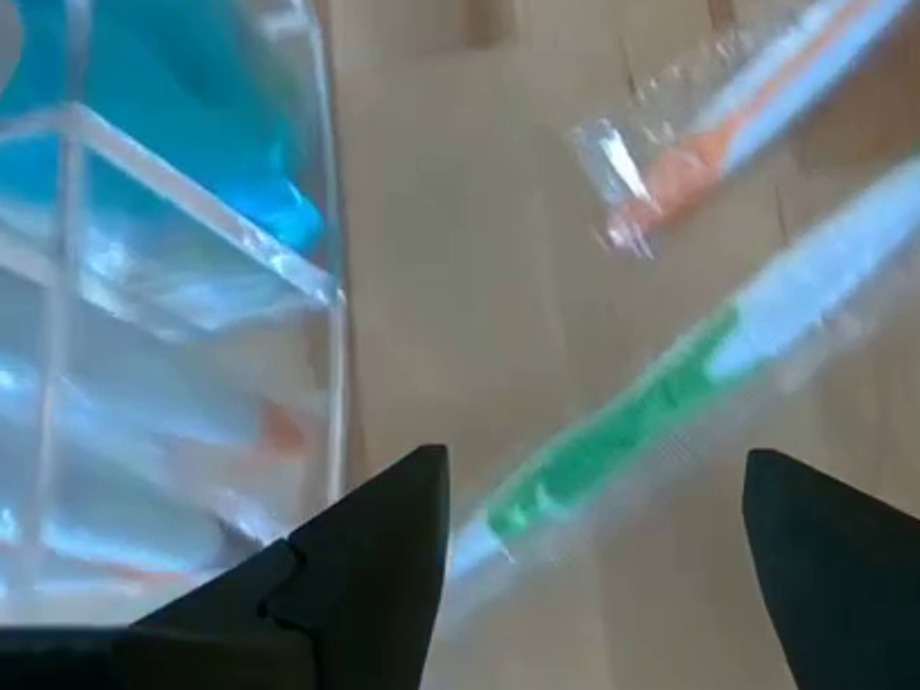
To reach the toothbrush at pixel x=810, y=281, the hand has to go right.
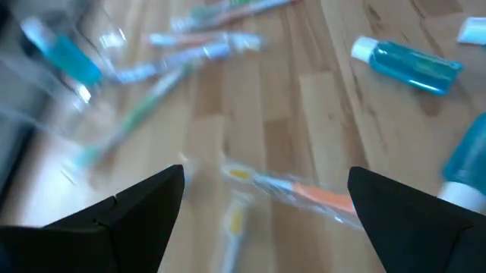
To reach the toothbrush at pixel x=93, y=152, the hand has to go left.
